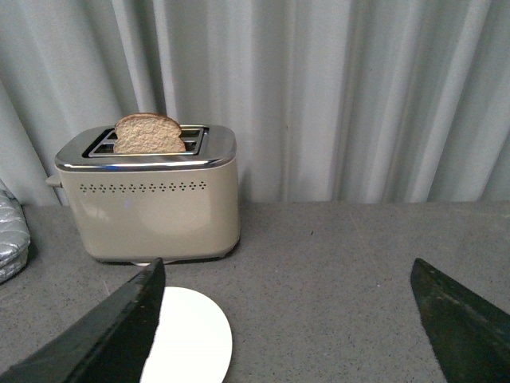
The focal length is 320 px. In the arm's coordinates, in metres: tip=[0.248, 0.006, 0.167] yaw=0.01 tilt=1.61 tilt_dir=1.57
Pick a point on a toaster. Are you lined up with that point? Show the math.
Toaster: at (152, 203)
Going straight down, the gripper lands: below the image
Gap right in the image ≈ -0.155 m
Gap up in the image ≈ 0.309 m
Image right, in the arm's axes = (cos(yaw), sin(yaw)) = (cos(0.01), sin(0.01)) = (1.000, 0.010)
Image up, in the arm's axes = (-sin(yaw), cos(yaw)) = (-0.010, 1.000)
Move = gap right × image right + gap up × image up = -0.155 × (1.000, 0.010) + 0.309 × (-0.010, 1.000) = (-0.158, 0.307) m
New position = tip + move = (0.248, 0.006) + (-0.158, 0.307) = (0.090, 0.313) m
Distance to move = √((-0.158)² + 0.307²) = 0.345 m
Lined up (within 0.02 m)? 0.345 ≥ 0.02, so no
